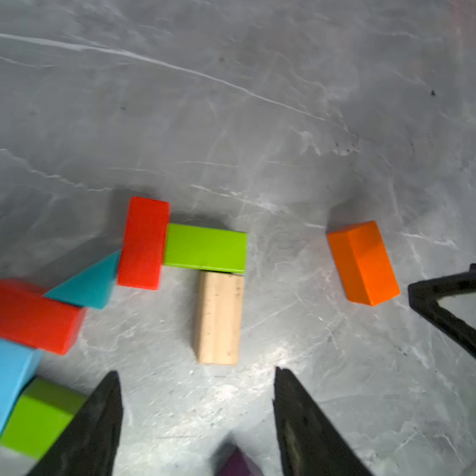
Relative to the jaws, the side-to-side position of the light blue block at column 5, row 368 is 4.9 in left.
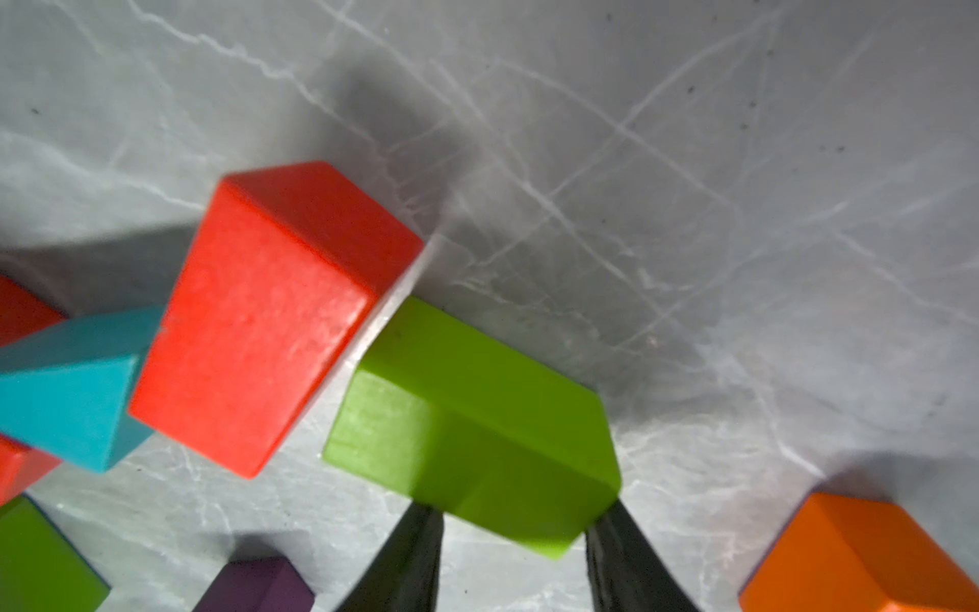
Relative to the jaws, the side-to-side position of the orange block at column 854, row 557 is 3.9 in right.
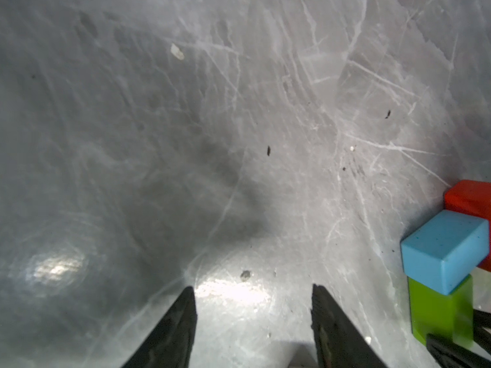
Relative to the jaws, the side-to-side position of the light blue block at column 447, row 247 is 5.0 in right.
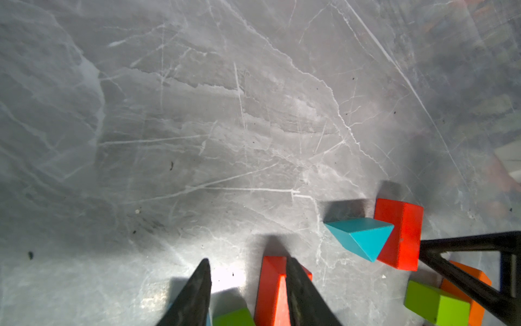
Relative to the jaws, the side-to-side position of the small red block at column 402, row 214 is 5.5 in right.
